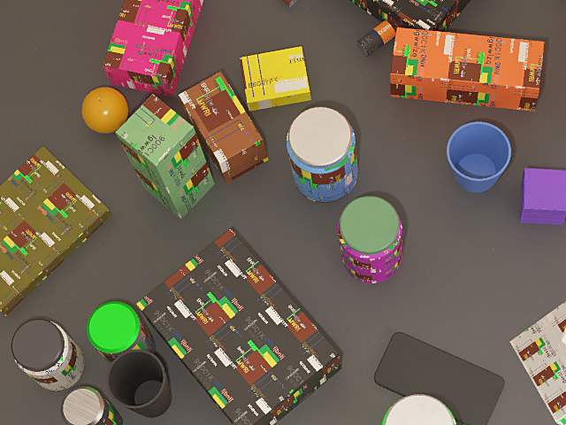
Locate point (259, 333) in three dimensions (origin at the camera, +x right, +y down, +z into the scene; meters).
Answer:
(-0.029, 0.151, 1.686)

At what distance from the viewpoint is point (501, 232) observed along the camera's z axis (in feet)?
5.876

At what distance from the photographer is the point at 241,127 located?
5.879 feet

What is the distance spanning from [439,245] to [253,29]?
415 mm

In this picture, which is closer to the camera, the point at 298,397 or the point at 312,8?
the point at 298,397

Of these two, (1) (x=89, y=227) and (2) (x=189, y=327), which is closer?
(2) (x=189, y=327)

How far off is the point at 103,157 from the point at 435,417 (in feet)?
1.999

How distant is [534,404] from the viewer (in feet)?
5.613

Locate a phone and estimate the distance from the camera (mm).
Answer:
(439, 378), 1724 mm

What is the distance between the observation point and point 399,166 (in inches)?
72.23

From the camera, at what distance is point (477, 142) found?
5.910ft

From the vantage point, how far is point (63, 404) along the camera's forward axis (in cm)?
162.6

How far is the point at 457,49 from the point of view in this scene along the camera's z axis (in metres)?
1.806

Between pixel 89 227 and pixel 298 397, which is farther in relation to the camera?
pixel 89 227

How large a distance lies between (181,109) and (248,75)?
10.7cm

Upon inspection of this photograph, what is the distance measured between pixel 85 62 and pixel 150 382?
48.1cm

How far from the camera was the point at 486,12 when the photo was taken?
6.238 ft

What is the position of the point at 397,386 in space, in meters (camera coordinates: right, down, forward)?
(0.146, 0.222, 1.725)
